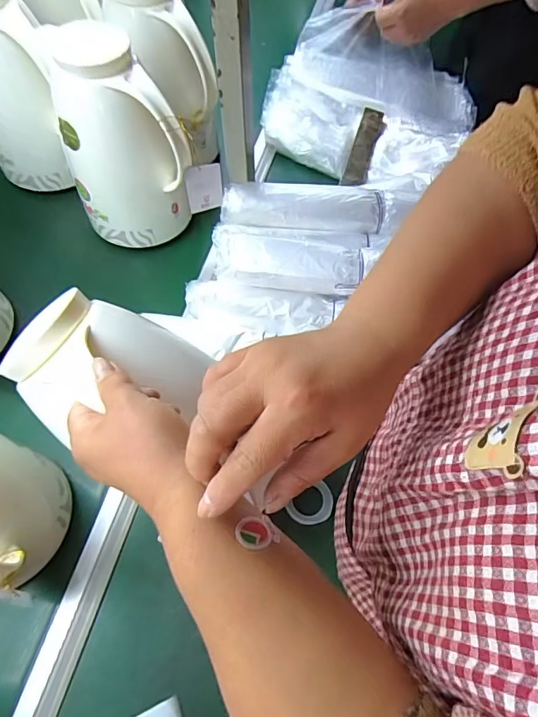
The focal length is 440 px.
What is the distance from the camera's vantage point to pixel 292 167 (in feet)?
2.676

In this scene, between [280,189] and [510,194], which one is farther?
[280,189]

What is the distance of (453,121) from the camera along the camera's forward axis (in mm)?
864

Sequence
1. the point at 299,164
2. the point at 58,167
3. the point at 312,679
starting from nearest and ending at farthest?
the point at 312,679, the point at 58,167, the point at 299,164

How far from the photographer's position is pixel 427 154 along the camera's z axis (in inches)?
30.32

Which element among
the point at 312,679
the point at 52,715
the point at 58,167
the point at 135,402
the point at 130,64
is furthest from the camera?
the point at 58,167

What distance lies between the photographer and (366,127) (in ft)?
2.733

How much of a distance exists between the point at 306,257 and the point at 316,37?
553mm

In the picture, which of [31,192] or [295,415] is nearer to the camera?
[295,415]

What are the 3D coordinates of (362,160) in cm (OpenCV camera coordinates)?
(17.1, -35.3, 79.8)

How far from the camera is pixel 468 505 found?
0.218m

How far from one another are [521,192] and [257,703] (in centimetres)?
32.5

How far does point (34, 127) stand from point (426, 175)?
0.609 m

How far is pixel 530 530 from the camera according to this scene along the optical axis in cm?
17.6

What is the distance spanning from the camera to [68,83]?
533 millimetres

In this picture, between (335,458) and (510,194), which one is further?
(510,194)

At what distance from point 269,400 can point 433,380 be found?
15.6 cm

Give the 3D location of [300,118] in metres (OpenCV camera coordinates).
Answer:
(0.060, -0.429, 0.813)

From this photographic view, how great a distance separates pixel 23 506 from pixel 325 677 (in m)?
0.363

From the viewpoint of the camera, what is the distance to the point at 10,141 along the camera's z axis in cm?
70.1

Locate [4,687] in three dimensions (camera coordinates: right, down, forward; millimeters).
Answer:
(-269, 338, 441)

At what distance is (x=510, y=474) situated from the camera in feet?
0.566

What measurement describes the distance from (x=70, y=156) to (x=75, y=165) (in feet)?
0.037
